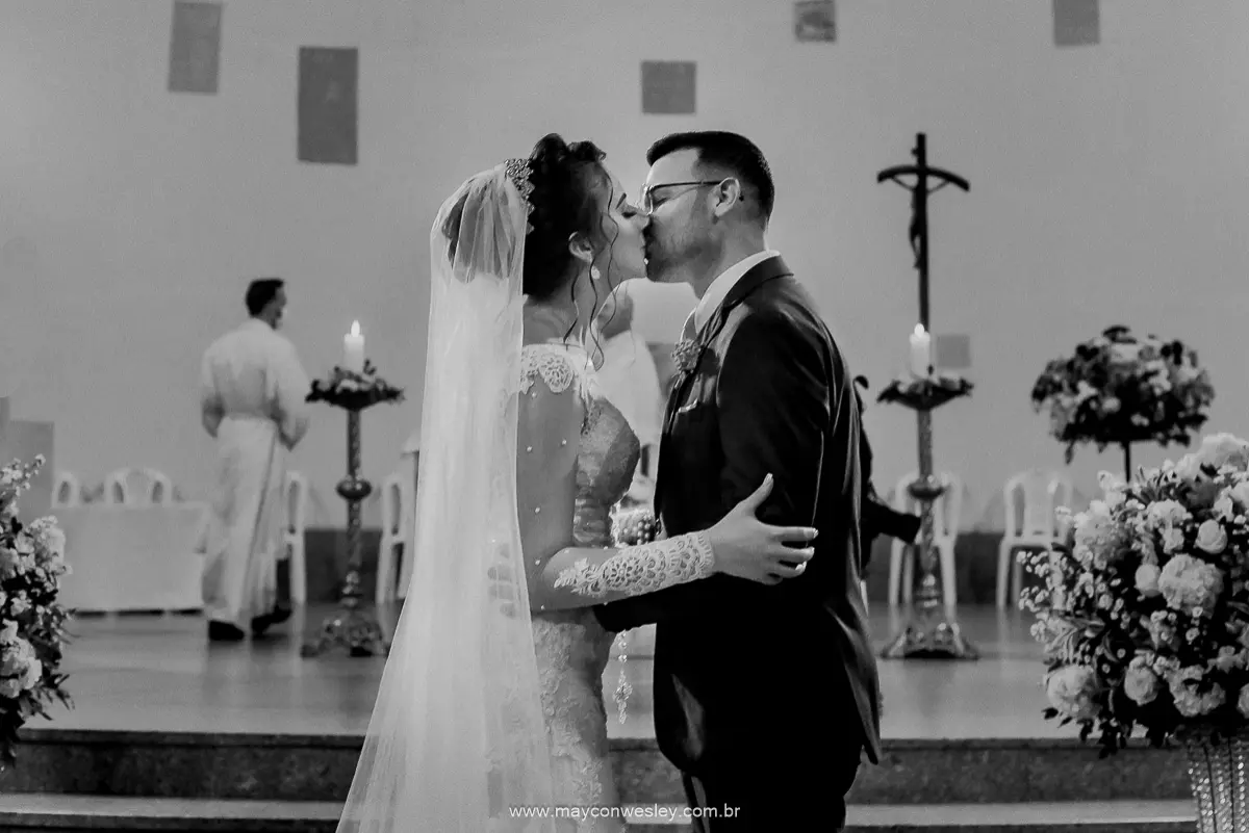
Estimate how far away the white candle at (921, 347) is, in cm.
597.7
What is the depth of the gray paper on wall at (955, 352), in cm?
965.6
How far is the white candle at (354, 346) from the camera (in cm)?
603.9
